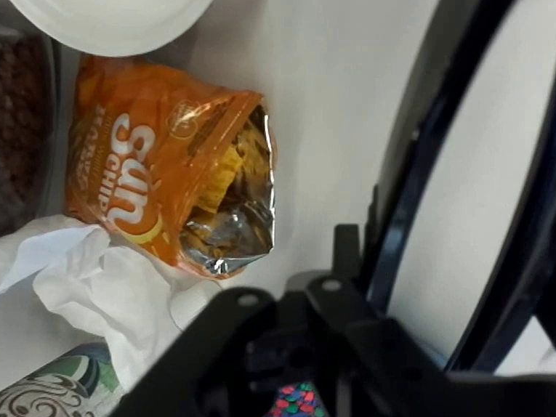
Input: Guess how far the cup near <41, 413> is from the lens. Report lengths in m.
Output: 0.338 m
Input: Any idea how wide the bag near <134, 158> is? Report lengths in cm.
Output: 12.3 cm
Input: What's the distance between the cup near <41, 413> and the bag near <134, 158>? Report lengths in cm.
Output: 19.0 cm
